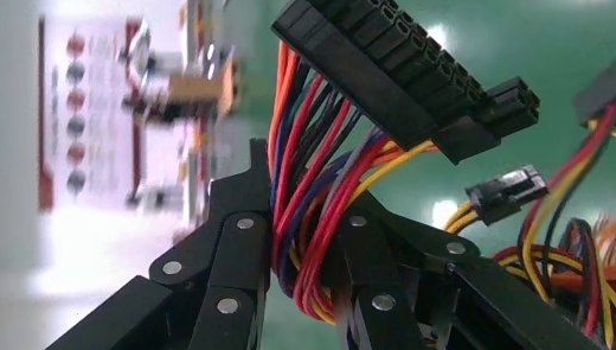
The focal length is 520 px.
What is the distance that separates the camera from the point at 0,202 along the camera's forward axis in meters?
5.347

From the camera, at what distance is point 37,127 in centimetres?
535.5

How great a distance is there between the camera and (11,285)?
5.509 metres

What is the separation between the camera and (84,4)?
5.336 meters

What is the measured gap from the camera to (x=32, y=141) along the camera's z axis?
5.361 m

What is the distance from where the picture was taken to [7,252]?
5.443m

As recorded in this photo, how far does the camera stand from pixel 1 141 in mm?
5273
